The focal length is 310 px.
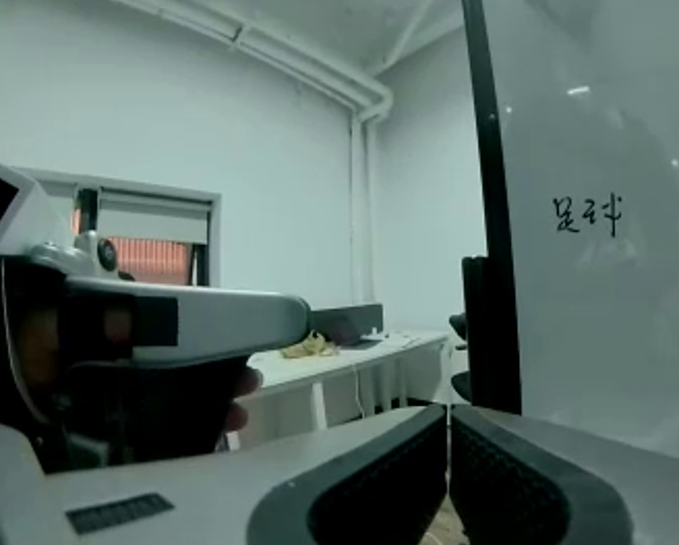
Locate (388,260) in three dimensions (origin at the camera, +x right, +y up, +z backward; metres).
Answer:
(0.430, 0.112, -2.820)

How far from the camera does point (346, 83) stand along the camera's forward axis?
2.585 metres

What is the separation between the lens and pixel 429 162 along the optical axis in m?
2.484

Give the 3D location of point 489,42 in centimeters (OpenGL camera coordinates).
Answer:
(11.6, 20.4, -21.1)

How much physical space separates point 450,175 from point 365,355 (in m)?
1.539

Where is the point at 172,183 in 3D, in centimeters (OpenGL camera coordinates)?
(-109.9, 54.9, -201.8)

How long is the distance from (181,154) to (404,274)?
1921 mm

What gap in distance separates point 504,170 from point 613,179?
8.3 cm

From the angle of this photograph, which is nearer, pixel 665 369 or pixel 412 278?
pixel 665 369

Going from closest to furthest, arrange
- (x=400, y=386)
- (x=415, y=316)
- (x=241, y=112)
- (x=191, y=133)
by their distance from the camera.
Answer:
(x=191, y=133)
(x=241, y=112)
(x=415, y=316)
(x=400, y=386)

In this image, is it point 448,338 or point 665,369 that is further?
point 448,338

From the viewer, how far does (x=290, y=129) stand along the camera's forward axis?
2.529 m

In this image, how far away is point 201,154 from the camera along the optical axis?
6.989 feet

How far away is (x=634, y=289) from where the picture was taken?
0.139 metres

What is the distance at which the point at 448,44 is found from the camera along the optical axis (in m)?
2.346

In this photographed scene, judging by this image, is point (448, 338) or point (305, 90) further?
point (305, 90)

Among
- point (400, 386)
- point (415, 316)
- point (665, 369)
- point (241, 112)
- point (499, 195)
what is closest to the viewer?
point (665, 369)

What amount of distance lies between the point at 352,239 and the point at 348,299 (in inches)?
20.97

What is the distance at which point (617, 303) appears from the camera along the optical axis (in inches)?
5.81

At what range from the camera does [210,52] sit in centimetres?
212.9

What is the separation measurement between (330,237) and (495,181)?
2496 mm

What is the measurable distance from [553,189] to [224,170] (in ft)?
7.696

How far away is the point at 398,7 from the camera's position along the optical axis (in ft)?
7.607
